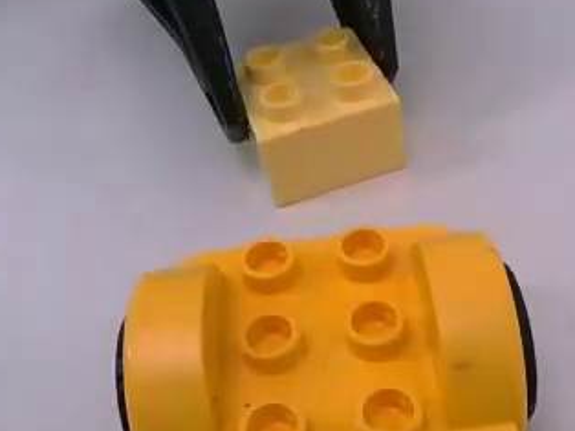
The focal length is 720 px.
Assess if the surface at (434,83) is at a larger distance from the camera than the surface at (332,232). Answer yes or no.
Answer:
yes
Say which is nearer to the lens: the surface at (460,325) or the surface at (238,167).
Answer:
surface at (460,325)
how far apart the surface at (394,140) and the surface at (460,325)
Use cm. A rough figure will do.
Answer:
8
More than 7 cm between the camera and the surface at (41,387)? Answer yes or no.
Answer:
yes
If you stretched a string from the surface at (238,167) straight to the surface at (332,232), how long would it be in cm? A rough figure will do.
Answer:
4
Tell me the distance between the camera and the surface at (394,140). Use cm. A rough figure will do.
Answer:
16
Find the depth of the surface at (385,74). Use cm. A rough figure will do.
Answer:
17
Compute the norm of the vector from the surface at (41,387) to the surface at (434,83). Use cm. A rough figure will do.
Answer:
12
